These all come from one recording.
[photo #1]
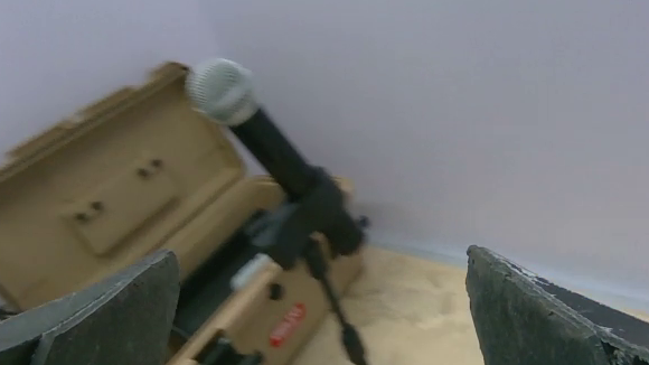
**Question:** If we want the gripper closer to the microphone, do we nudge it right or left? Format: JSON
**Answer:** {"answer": "left"}

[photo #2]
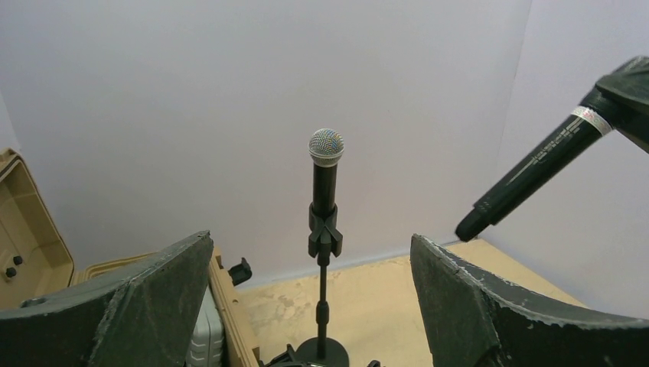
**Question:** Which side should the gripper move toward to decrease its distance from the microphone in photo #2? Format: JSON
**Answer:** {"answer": "right"}

